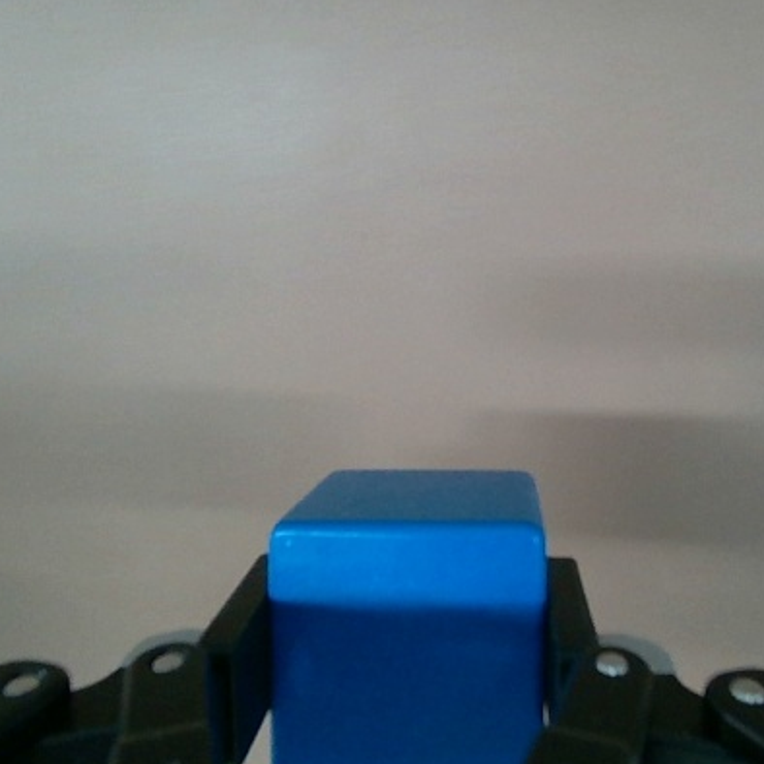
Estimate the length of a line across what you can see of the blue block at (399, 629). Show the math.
Actual size: about 4.8 cm
Edges: (274, 629), (541, 629)
Size in the image = 541 - 274 = 267 px
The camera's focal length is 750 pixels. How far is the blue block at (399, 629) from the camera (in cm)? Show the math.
Depth = focal length * actual size / size in the image = 750 * 4.8 / 267 = 13.5 cm
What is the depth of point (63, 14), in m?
0.300
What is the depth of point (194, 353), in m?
0.321
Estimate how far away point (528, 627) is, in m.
0.131
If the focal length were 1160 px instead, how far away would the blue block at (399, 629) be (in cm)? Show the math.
Depth = focal length * actual size / size in the image = 1160 * 4.8 / 267 = 20.9 cm
